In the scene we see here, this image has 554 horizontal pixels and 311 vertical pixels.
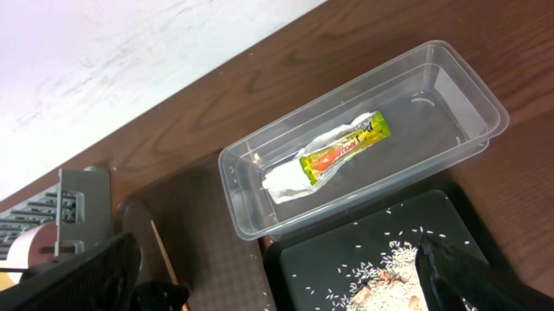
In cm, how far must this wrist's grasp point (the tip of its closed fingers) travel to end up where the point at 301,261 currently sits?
34.2

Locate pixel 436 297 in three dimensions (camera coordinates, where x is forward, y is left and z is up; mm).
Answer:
(84, -49, -43)

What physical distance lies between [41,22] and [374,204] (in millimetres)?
555

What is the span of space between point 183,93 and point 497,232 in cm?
58.8

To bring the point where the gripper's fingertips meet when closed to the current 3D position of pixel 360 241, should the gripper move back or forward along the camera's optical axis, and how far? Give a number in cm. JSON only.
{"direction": "forward", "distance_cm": 29.2}

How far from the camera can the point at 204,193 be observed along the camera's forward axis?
514mm

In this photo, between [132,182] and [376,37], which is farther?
[132,182]

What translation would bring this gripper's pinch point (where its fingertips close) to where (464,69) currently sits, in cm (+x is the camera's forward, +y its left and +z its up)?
(21.0, -20.8, 12.8)

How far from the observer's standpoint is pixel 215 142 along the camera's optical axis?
54.0 cm

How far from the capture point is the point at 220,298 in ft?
1.460

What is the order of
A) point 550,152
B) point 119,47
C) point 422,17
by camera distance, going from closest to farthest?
1. point 550,152
2. point 422,17
3. point 119,47

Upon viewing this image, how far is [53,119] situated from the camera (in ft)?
1.911

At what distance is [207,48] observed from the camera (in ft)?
1.794

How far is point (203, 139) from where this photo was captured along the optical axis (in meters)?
0.554

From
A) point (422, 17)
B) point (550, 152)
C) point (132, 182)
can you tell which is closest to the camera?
point (550, 152)

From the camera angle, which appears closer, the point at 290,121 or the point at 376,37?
the point at 290,121

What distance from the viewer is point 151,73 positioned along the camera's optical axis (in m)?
0.558

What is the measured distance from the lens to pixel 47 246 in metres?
0.500

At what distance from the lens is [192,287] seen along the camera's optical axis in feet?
1.539

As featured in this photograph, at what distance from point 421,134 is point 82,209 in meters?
0.617

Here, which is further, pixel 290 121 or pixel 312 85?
pixel 312 85

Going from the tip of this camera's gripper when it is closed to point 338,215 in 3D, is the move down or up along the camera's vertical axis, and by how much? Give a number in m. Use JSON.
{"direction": "down", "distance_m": 0.053}

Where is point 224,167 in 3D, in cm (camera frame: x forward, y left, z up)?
(39.0, 6.9, -1.8)

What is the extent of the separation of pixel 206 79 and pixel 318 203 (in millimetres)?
361

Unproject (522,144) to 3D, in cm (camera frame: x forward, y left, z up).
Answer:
(34.7, -31.0, 1.2)

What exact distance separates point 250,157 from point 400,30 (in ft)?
1.052

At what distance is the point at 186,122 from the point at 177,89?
0.088m
